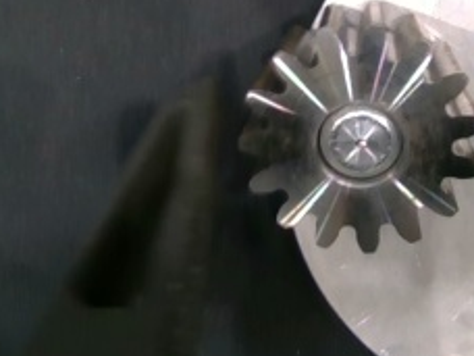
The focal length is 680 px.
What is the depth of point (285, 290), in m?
0.167
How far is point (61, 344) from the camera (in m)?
0.073
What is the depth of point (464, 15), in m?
0.133
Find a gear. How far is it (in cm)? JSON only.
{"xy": [356, 136], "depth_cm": 11.2}
